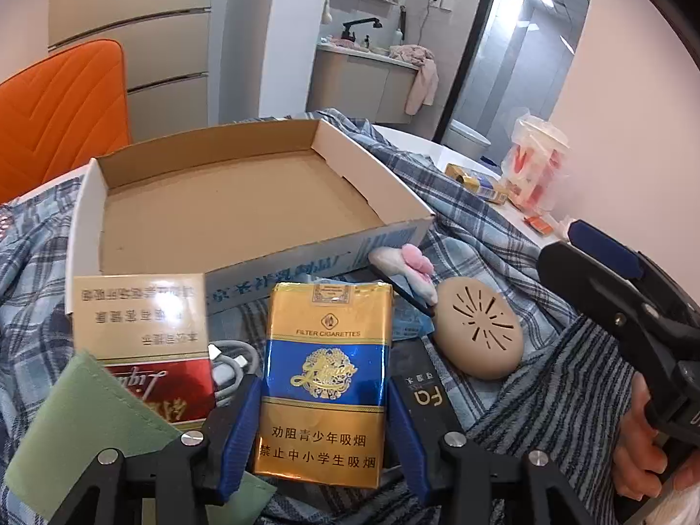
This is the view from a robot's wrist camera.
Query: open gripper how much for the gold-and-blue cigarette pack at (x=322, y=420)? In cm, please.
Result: 4.8
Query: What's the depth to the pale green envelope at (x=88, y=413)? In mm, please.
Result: 73
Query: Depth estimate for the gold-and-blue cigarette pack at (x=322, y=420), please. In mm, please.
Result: 108
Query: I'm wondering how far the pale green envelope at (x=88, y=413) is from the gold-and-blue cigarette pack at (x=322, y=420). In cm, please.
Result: 8.7
